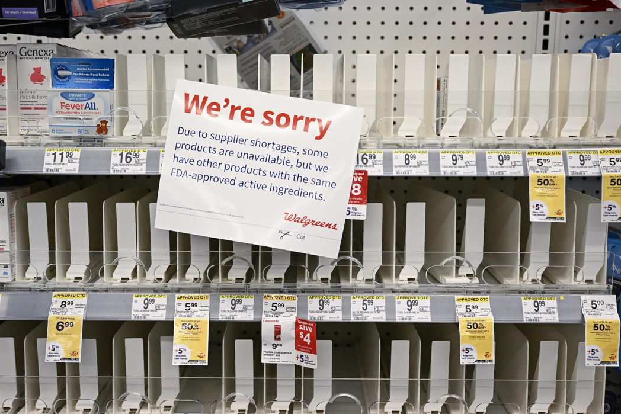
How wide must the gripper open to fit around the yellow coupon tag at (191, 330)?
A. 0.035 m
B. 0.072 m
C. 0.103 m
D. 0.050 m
D
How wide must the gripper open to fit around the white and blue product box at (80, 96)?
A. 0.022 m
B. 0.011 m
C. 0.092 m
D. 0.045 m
C
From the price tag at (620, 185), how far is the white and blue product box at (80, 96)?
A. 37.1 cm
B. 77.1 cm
B
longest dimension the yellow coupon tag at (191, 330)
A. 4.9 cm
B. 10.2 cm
B
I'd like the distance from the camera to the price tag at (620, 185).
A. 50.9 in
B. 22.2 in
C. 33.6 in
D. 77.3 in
C
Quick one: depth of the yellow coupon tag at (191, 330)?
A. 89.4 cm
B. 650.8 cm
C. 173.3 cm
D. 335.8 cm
A
